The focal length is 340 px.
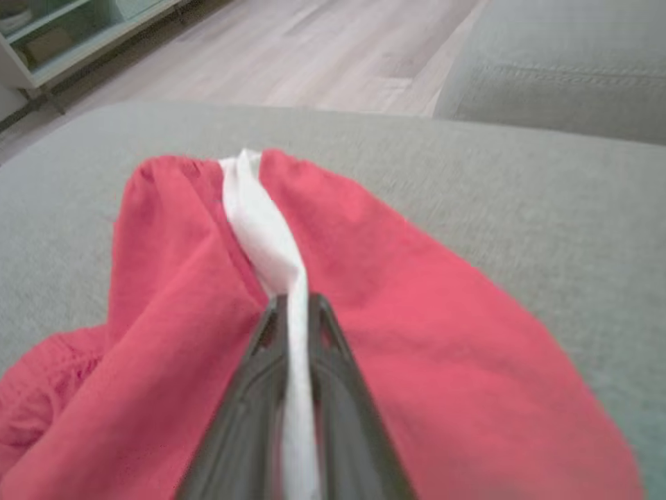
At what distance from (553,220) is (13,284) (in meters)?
0.279

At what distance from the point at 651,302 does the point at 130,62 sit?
2239 millimetres

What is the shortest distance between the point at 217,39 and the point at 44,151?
5.362 ft

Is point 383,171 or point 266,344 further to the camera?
point 383,171

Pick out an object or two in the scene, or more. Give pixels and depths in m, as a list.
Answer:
- garment (182, 292): 0.086 m

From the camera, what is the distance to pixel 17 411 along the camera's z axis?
88 millimetres

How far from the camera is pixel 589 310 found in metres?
0.116

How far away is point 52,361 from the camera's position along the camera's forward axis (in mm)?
98

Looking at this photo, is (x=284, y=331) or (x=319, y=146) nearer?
(x=284, y=331)

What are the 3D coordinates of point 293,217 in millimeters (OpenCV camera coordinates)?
(-13, -11, 117)

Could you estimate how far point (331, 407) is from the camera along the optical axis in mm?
64

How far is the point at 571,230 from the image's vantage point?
14.2 centimetres

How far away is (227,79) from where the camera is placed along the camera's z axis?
1324mm

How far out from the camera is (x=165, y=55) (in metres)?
1.681

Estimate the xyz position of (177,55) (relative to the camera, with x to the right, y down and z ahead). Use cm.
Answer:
(-74.8, -93.7, 163.9)

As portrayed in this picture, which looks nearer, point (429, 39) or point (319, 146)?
point (319, 146)

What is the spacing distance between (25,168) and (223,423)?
1.283 ft

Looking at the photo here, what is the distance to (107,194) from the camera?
0.741 ft
